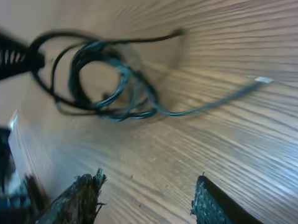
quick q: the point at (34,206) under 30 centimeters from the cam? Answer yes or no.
No.
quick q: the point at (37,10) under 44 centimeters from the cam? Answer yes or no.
No.
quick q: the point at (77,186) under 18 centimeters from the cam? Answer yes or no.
Yes.
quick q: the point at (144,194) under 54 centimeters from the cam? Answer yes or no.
Yes.
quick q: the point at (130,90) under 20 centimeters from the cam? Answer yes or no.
No.
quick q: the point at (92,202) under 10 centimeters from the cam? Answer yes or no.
Yes.
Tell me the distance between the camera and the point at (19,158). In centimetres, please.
68.0 centimeters.
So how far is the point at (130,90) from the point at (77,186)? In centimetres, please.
28.3 centimeters.
